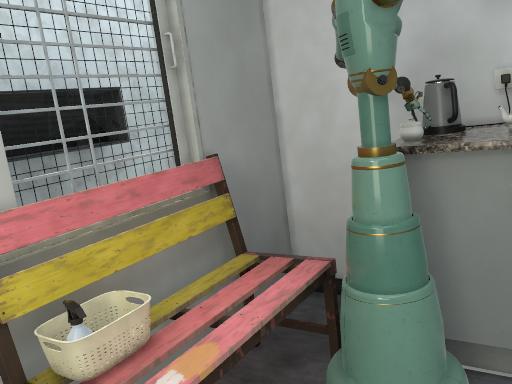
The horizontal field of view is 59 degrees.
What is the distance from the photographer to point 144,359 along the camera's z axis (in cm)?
125.2

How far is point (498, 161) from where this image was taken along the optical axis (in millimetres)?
1509

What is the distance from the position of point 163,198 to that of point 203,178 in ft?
0.844

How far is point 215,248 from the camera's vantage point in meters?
2.116

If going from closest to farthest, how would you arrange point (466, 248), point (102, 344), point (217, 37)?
point (102, 344) < point (466, 248) < point (217, 37)

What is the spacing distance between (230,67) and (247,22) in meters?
0.310

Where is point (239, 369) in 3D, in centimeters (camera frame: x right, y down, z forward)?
(-7.3, 78.1, 198.7)

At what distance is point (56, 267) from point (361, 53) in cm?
109.7

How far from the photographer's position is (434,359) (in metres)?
1.425

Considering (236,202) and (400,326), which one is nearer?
(400,326)

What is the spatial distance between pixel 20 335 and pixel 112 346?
13.38 inches

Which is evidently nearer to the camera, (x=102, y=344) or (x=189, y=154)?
(x=102, y=344)

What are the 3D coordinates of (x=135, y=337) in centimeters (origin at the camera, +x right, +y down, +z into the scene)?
(-34.1, 41.2, 127.9)

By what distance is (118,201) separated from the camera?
5.098 ft

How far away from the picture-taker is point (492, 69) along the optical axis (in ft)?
6.443

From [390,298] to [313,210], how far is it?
4.025 feet

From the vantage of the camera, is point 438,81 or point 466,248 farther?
point 438,81

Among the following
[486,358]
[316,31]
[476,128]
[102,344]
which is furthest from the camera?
[316,31]

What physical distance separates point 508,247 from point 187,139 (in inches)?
53.12

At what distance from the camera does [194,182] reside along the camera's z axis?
6.168 ft

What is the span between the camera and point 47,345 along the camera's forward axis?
1.244 m

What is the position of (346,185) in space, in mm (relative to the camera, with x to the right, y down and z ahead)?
(491, -35, 2449)

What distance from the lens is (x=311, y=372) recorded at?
1.896m
